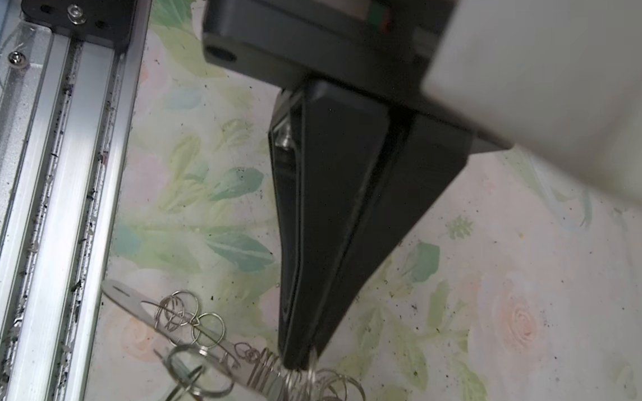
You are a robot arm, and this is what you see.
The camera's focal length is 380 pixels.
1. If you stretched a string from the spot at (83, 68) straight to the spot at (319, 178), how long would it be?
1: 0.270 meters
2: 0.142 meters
1
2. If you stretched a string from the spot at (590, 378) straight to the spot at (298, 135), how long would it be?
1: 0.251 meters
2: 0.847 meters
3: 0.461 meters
3
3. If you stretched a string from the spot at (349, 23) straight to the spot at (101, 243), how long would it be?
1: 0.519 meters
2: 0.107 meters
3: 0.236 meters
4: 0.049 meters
3
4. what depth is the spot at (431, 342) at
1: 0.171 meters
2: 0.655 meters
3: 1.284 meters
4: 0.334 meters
4
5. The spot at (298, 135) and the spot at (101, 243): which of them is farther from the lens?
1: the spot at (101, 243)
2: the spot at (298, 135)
1
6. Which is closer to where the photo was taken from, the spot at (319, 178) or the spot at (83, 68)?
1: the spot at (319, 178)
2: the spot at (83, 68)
1
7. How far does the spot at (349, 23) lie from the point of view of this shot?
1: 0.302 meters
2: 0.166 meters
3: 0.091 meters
3
